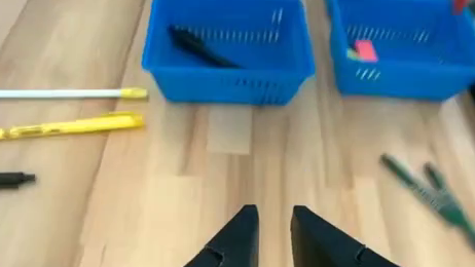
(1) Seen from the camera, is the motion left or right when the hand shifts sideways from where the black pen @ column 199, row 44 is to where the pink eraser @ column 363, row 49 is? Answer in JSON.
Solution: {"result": "right"}
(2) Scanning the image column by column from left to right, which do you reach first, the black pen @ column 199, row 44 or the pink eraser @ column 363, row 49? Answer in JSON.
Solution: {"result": "the black pen"}
